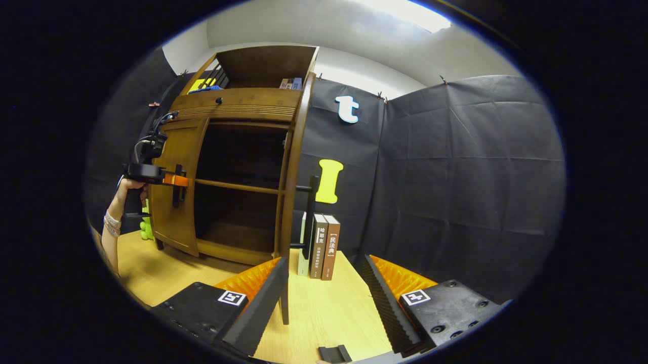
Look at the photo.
the spot at (208, 91) depth: 0.396m
distance the brown wooden shoe cabinet at pixel (238, 177) to the spot at (408, 175): 0.978m
the brown wooden shoe cabinet at pixel (238, 177) camera range: 0.756m
range to the spot at (430, 255): 0.661m
camera range to the spot at (394, 299): 0.066m
range to the spot at (335, 213): 1.126m
farther from viewpoint the spot at (332, 239) vs the spot at (448, 118): the spot at (448, 118)
dist the spot at (335, 213) to the spot at (448, 118): 1.028m
